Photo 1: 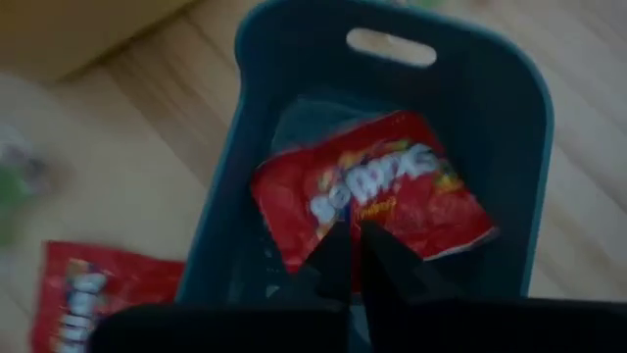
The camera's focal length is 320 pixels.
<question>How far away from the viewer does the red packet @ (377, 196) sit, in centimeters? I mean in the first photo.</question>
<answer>12.0 centimetres</answer>
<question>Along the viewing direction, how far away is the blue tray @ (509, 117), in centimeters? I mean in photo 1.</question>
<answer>11.1 centimetres</answer>
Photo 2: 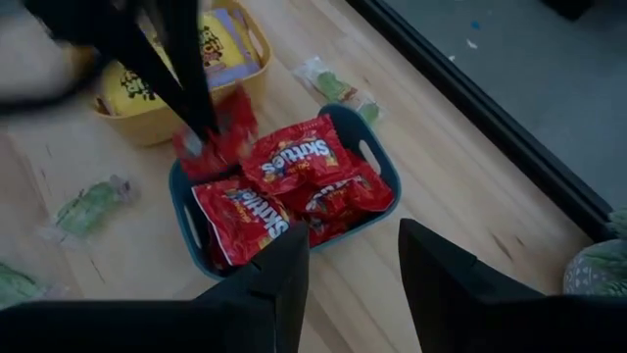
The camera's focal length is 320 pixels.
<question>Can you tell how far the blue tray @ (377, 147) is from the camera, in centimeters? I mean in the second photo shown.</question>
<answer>25.1 centimetres</answer>
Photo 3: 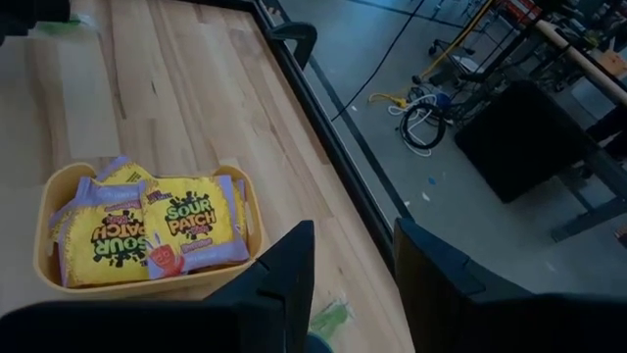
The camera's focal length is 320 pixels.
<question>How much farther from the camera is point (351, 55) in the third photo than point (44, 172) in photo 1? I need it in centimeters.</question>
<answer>235.8 centimetres</answer>
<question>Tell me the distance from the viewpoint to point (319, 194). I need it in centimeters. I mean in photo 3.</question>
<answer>40.7 centimetres</answer>
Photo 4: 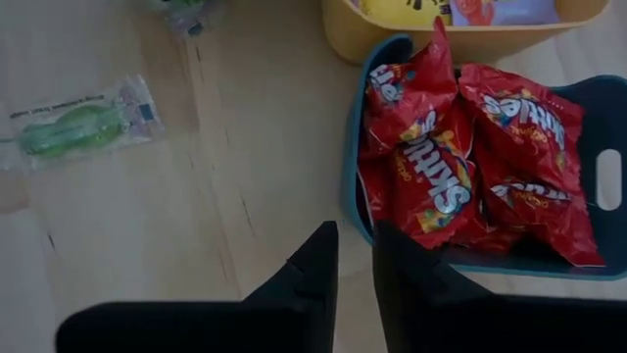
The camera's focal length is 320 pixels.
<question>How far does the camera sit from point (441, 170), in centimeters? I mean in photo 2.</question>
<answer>31.7 centimetres</answer>
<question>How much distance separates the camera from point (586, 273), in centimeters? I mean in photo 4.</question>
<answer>14.9 centimetres</answer>
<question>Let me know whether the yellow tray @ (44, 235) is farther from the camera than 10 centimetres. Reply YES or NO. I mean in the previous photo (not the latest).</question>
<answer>YES</answer>
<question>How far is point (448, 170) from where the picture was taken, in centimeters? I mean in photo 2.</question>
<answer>31.8 centimetres</answer>
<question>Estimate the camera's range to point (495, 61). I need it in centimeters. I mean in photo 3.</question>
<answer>263.9 centimetres</answer>
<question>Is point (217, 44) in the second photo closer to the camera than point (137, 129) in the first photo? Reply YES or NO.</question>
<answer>NO</answer>
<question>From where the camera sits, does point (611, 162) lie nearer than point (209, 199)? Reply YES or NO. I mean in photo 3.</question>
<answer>NO</answer>
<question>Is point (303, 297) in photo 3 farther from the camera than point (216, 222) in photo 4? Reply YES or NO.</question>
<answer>NO</answer>
